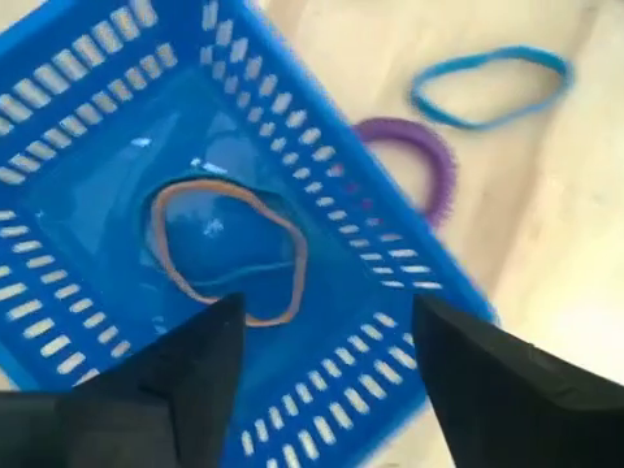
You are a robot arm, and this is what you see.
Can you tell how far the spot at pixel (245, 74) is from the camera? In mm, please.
About 140mm
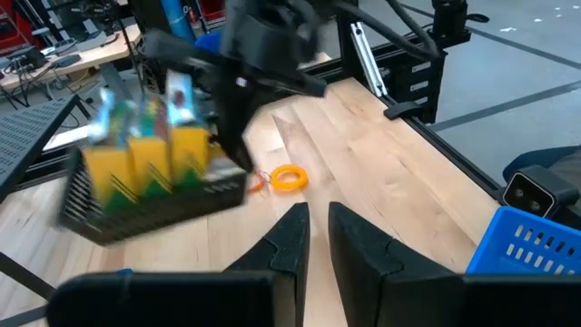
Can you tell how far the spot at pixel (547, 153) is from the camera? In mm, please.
About 715mm
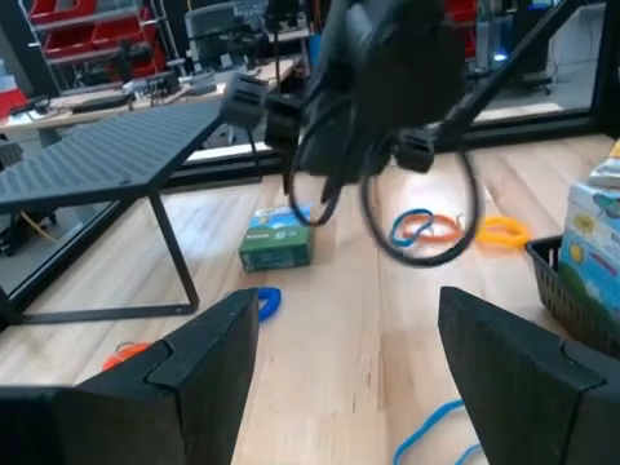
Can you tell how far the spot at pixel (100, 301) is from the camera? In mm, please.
About 450mm
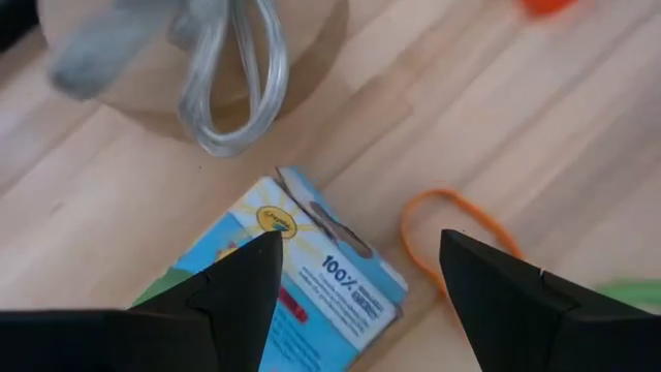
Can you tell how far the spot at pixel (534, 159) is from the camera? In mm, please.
About 149mm
